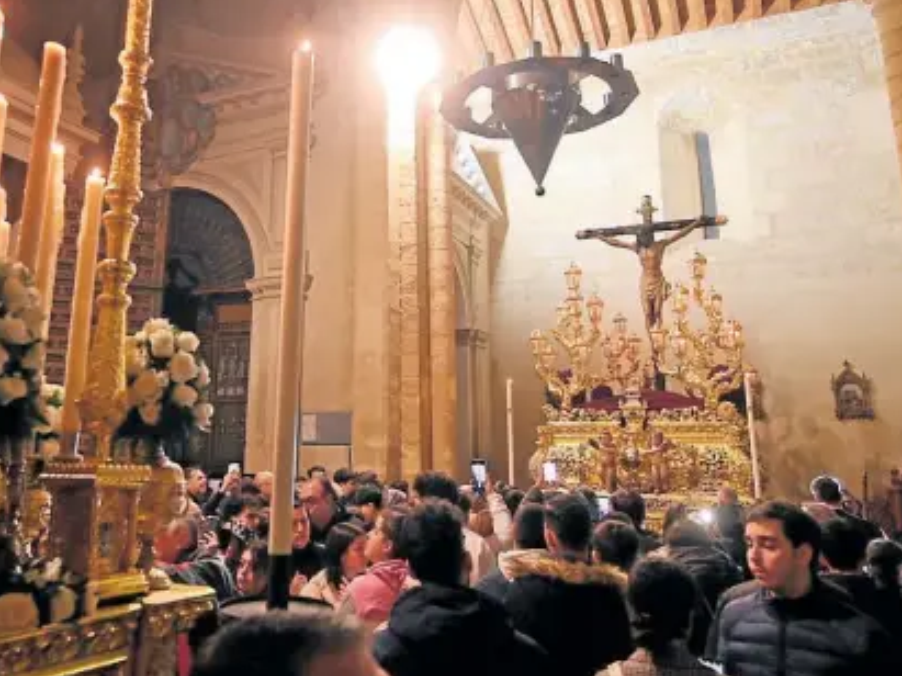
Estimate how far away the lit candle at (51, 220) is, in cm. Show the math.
Endpoints: (62, 145), (43, 308)
Physical size ≈ 33.3 cm
Size in the image = √((62 - 43)² + (308 - 145)²) = 164 px
Focal length ≈ 790 px
Depth = focal length · physical size / size in the image = 790 · 33.3 / 164 = 160.4 cm
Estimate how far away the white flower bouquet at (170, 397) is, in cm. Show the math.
Endpoints: (166, 318), (148, 460)
Physical size ≈ 28.1 cm
Size in the image = √((166 - 148)² + (460 - 318)²) = 143 px
Depth = focal length · physical size / size in the image = 790 · 28.1 / 143 = 155.2 cm
